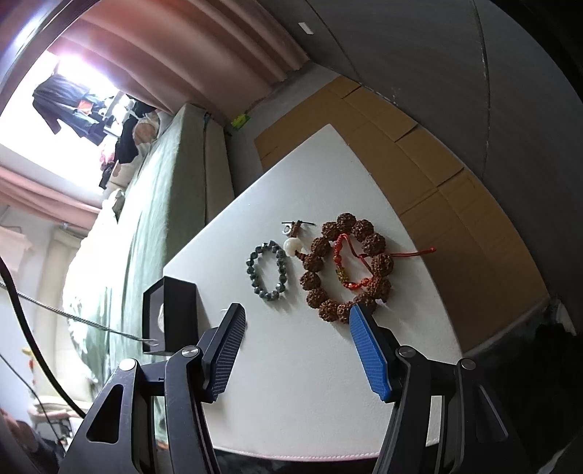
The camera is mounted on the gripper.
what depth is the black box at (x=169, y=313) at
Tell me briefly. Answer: Around 28.0 cm.
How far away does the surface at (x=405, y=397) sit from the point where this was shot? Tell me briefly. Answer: I'd estimate 5.2 cm.
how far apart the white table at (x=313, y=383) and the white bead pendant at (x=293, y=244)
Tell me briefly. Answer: Around 13.5 cm.
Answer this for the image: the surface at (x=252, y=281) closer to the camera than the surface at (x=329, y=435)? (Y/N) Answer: N
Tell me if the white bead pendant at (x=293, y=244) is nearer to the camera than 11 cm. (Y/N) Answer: N
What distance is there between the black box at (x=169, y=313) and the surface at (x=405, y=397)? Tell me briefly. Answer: That's roughly 31.5 cm.
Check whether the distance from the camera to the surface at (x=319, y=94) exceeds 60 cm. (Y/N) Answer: Y
